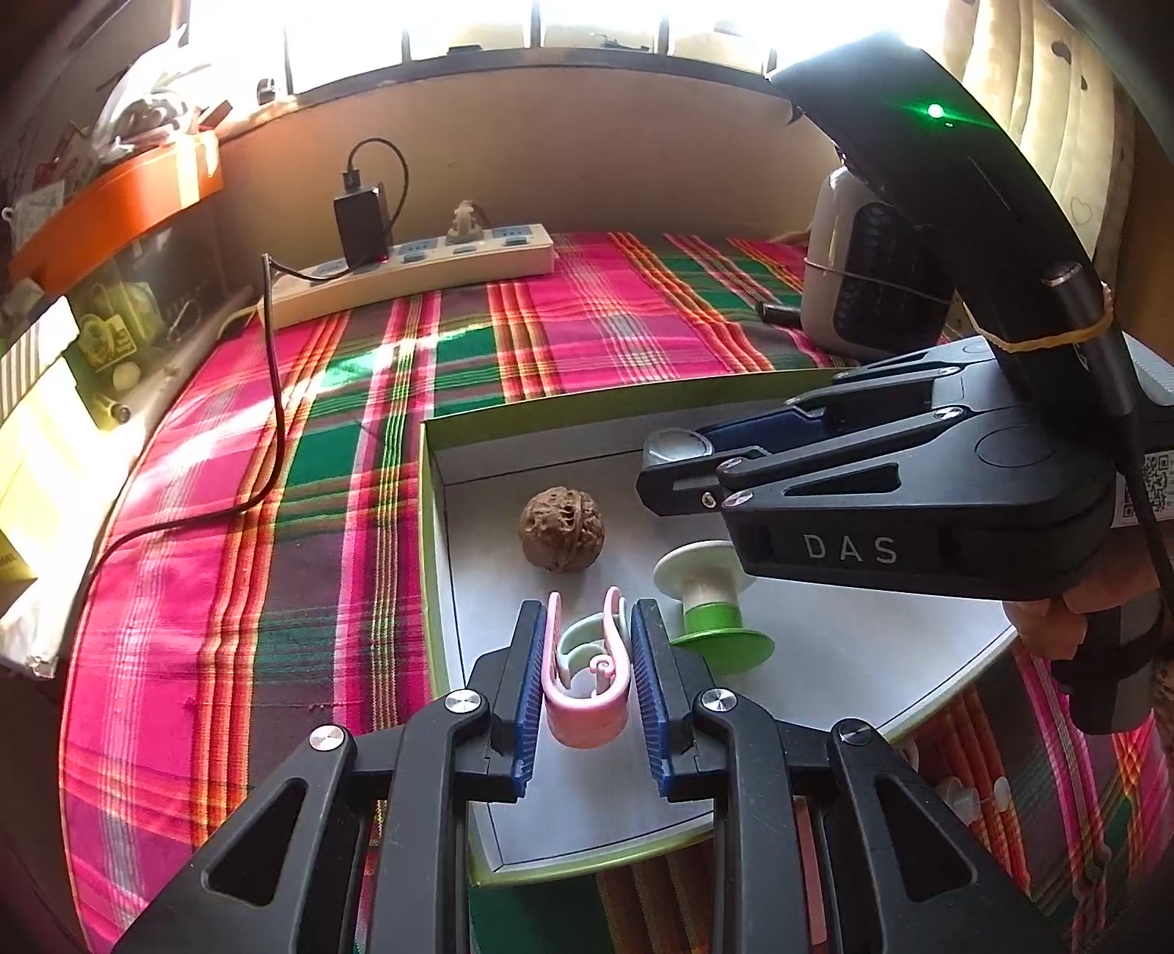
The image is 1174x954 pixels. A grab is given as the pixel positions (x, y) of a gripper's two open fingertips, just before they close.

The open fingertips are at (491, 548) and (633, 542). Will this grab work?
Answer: Yes

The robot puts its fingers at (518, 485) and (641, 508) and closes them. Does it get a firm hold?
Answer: No

